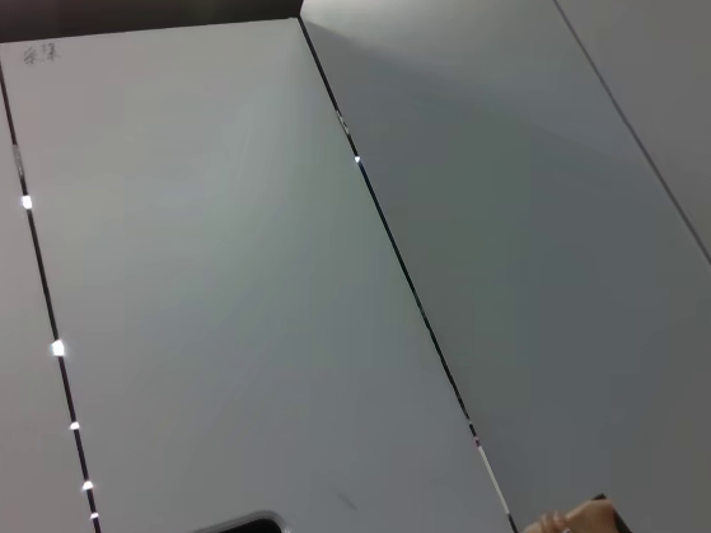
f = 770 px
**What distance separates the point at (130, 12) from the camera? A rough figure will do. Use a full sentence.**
In this image, the depth of the point at (130, 12) is roughly 291 centimeters.

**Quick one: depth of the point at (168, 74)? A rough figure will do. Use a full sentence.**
The camera is separated from the point at (168, 74) by 103 centimeters.

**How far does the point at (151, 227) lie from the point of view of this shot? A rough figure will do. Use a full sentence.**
The depth of the point at (151, 227) is 92 centimeters.

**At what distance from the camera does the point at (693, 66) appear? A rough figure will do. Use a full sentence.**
As far as I can tell, the point at (693, 66) is 54 centimeters from the camera.

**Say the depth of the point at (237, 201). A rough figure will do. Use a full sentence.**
The distance from the camera to the point at (237, 201) is 96 centimeters.

